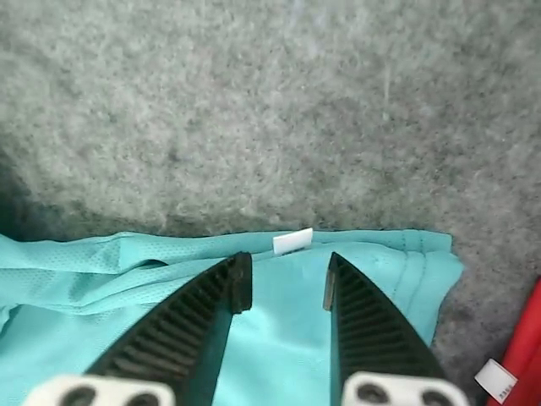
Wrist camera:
What's the range from the camera to the small white tag at [292, 242], in meters? Number only. Answer: 0.153
Which would the camera see as farther away: pixel [471, 311] or pixel [426, 200]? Answer: pixel [471, 311]
What's the distance to pixel [209, 340] from the camera position, in meters? Number only. Answer: 0.092
Say how far pixel [426, 200] is from the small white tag at [292, 242]. Use meters. Number only. Answer: 0.055
Of the two, pixel [101, 247] and pixel [344, 281], which one is farther back? Answer: pixel [101, 247]
Say the depth of pixel [37, 24]. Use meters. Number only. Answer: 0.121
